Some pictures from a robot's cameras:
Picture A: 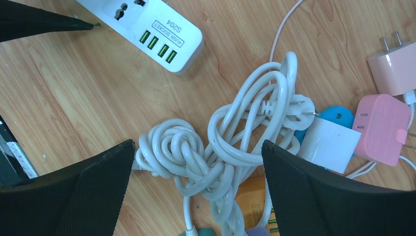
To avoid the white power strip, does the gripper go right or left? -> Right.
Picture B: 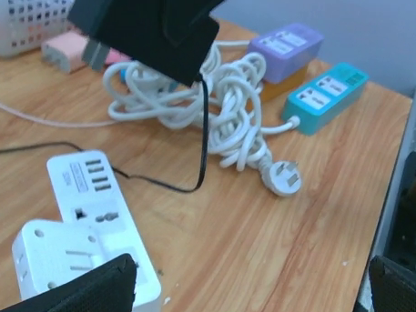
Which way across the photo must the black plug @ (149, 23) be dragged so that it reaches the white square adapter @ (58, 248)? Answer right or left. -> Left.
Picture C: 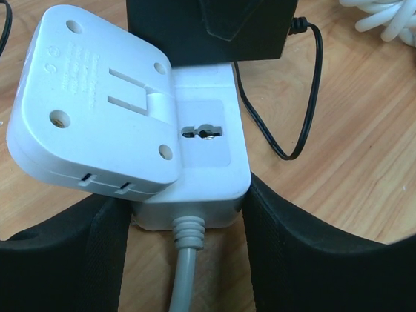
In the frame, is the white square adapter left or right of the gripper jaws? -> Left.
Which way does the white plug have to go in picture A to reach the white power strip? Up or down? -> Up.
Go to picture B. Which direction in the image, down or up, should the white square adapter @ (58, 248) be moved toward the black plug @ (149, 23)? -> Up.
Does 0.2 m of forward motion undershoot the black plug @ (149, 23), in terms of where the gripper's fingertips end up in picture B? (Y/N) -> N.
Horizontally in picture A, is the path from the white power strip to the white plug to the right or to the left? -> Right.
